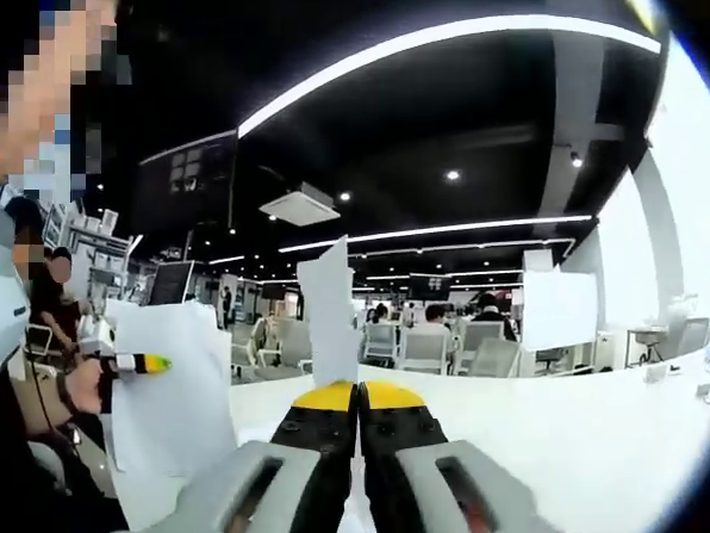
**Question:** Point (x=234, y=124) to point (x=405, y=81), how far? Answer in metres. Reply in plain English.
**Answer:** Just about 1.89 metres.

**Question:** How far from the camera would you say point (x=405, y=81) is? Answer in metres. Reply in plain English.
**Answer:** Close to 1.75 metres.

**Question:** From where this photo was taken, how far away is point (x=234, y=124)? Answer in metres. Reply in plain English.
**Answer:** The depth is 2.27 metres.

